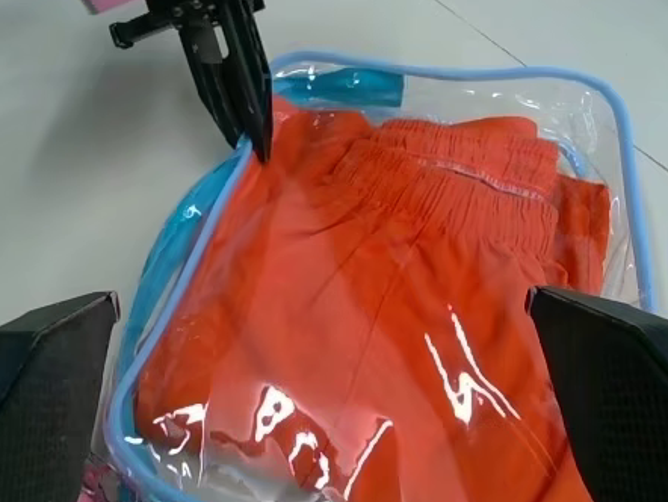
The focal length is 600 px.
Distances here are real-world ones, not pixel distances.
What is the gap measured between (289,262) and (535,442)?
114mm

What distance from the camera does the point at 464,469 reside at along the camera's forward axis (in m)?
0.210

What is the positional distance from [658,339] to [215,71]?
0.234 meters

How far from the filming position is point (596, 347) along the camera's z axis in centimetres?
8.4

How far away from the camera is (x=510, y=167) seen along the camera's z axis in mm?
293

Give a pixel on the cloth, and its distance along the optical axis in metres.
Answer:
[387, 306], 0.239 metres

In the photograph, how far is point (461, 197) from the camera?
273 mm

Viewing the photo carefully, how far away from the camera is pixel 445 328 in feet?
0.774

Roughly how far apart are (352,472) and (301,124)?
170 mm

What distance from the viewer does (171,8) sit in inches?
9.60

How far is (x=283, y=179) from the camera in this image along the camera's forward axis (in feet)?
0.905

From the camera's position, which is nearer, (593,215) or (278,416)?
(278,416)

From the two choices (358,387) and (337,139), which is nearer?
(358,387)

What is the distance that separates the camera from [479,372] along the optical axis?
0.227m

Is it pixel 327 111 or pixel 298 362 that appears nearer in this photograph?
pixel 298 362

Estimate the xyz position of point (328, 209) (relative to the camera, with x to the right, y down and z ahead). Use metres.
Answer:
(-0.003, -0.018, 0.265)

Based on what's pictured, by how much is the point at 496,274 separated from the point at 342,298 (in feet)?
0.215

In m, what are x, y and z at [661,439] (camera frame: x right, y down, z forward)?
(0.037, 0.021, 0.069)
